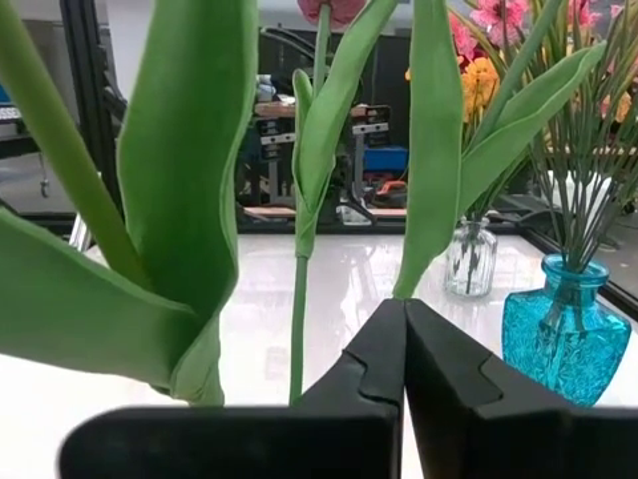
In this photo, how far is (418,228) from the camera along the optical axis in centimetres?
13.6

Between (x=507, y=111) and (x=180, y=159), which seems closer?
(x=180, y=159)

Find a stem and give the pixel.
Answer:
[298,319]

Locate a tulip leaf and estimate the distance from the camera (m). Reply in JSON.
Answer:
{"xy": [431, 200], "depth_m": 0.132}

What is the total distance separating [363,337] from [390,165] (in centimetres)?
400.6

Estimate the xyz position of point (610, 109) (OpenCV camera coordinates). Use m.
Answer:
(0.165, -0.073, 0.225)

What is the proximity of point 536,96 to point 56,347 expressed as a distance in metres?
0.145

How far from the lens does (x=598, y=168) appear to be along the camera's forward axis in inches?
9.74

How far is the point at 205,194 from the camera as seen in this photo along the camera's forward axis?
7.8 centimetres

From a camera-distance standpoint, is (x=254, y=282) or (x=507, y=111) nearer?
(x=507, y=111)

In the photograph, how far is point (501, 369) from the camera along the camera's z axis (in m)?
0.066

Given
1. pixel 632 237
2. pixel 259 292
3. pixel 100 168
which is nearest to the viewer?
pixel 259 292

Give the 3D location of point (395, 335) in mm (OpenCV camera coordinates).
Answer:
(15, 18, 81)

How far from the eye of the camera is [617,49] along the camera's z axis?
0.216 metres

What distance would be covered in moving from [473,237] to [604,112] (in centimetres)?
27.8

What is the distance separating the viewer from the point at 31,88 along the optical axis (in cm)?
6.2

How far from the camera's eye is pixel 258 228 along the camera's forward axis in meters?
0.757

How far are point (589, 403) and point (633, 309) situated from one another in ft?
0.783

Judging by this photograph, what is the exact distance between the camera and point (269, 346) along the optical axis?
1.393 ft
